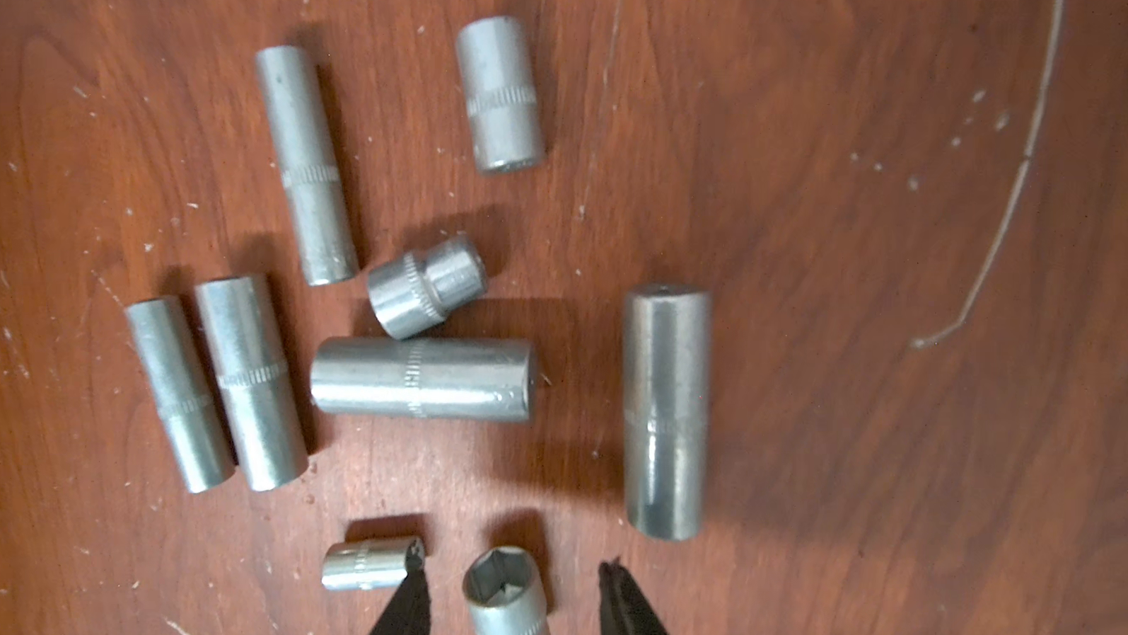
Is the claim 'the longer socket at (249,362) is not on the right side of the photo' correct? yes
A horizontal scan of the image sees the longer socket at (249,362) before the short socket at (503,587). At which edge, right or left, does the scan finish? right
